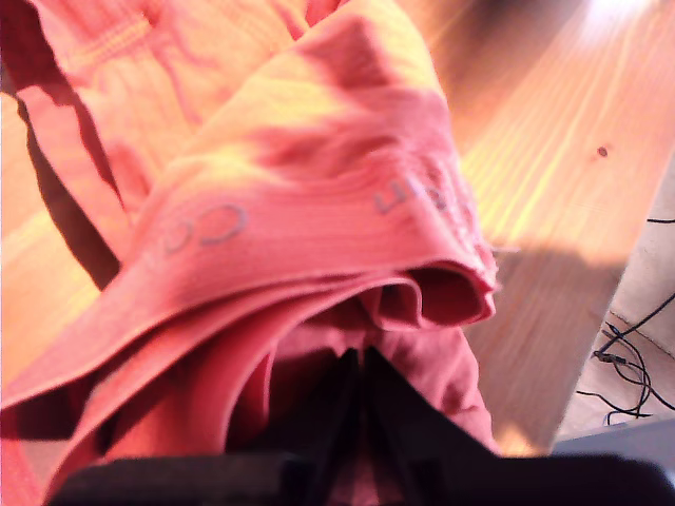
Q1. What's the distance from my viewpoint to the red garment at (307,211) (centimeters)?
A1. Approx. 10 cm.

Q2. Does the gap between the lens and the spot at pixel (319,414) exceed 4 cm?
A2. Yes.

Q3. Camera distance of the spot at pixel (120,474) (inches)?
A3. Approx. 2 in.

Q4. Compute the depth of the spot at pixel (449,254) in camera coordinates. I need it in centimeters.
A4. Approx. 10 cm.

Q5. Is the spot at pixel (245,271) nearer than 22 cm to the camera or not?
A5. Yes.

